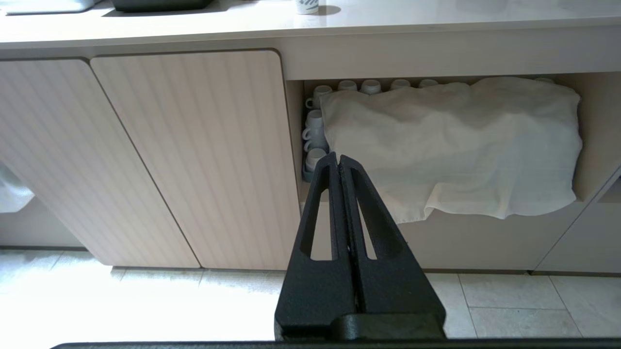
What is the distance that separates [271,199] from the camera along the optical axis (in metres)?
0.911

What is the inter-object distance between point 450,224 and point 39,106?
44.72 inches

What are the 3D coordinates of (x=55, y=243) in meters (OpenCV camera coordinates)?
(-1.100, 0.284, 1.339)

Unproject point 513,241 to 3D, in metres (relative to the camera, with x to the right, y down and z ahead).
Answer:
(0.645, 0.206, 1.006)

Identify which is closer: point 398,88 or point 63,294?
point 398,88

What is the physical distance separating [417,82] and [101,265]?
1.386m

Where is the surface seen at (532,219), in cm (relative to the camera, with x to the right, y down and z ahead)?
(65.4, 12.7, 93.1)

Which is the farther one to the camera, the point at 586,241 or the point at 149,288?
the point at 149,288

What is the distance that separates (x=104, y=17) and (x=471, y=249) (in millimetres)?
1232

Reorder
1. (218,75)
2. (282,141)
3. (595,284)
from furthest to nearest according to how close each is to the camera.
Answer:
1. (595,284)
2. (282,141)
3. (218,75)

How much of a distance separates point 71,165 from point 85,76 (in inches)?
12.72

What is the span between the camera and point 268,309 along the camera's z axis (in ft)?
3.615

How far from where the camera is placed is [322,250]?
1.048m

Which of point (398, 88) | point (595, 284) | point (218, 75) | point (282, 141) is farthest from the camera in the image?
point (595, 284)

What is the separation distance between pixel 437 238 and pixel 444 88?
46.8 cm

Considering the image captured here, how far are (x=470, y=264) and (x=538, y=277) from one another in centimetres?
26.4

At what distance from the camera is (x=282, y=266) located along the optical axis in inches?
44.59

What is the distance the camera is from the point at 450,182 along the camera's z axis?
0.908 m

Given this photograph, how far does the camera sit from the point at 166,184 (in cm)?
89.5

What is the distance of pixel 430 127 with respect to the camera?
2.823ft

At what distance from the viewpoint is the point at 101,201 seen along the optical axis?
0.971 m

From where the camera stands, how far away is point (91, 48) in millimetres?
644
